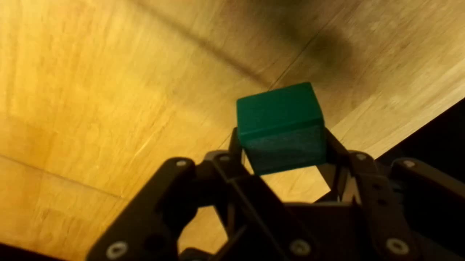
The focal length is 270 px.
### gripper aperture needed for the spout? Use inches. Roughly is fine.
Spout not visible.

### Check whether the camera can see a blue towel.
Nope.

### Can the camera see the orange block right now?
Nope.

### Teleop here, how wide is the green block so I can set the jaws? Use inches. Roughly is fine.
About 2 in.

